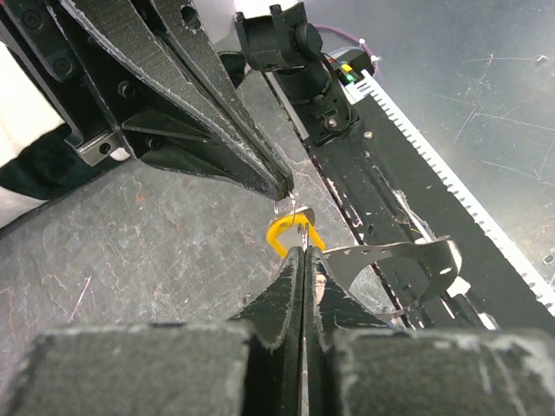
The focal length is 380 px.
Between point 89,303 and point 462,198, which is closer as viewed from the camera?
point 462,198

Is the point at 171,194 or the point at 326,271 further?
the point at 171,194

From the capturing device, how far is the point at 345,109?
19.79 inches

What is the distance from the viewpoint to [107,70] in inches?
6.29

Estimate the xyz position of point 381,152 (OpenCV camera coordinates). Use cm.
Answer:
(12.9, -6.8, 45.6)

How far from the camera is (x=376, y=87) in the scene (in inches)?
20.06

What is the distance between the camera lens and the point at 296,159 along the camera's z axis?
514mm

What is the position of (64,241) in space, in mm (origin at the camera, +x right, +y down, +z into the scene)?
(-345, 55, 640)

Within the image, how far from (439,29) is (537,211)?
0.303m

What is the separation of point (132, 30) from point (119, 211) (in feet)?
1.710

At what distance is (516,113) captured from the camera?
40.4 centimetres

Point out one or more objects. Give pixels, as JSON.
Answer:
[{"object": "yellow-headed key", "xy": [281, 237]}]

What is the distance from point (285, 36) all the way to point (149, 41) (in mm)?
319

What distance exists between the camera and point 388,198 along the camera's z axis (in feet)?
1.398

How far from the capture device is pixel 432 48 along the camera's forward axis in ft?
1.632

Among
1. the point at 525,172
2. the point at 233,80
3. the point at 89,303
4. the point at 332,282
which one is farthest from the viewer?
the point at 233,80

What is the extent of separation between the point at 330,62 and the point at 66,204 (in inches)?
20.11

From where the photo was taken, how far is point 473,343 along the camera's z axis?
31mm
